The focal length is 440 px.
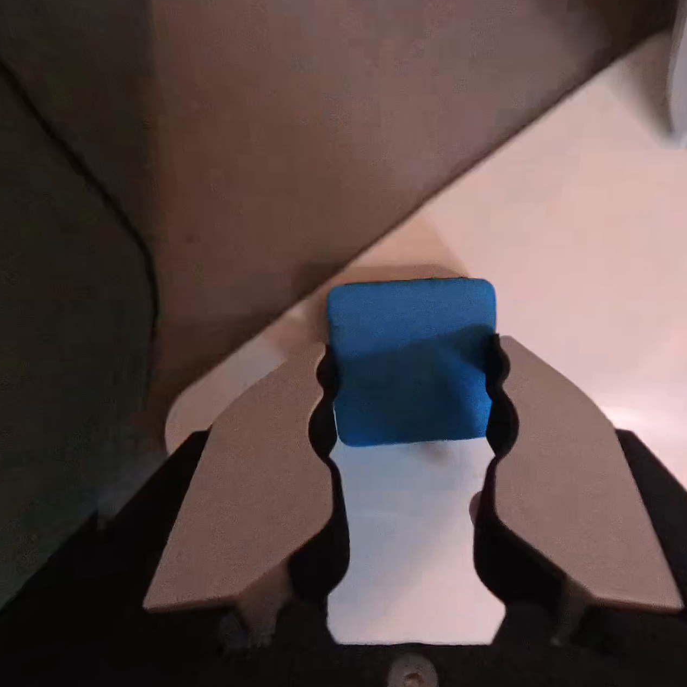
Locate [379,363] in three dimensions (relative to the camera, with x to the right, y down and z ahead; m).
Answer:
(0.012, 0.007, 0.130)

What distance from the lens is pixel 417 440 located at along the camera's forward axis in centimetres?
13.1

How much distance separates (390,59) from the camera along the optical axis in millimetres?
145

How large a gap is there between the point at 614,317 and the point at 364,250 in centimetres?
9.1

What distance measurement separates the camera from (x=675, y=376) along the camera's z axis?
14.1cm

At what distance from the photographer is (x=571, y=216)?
5.56 inches

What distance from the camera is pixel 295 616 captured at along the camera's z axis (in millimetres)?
58

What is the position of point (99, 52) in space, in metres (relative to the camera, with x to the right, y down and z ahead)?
(-0.060, -0.074, 0.131)

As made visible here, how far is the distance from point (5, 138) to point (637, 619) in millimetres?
146

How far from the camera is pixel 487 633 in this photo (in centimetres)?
15.7

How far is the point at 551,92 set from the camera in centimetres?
14.0

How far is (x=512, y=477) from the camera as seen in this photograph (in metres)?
0.07

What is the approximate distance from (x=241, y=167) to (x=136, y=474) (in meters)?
0.11

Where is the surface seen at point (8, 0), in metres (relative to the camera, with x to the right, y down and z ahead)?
(-0.065, -0.069, 0.108)

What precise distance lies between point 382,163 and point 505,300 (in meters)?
0.06

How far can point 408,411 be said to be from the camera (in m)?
0.13
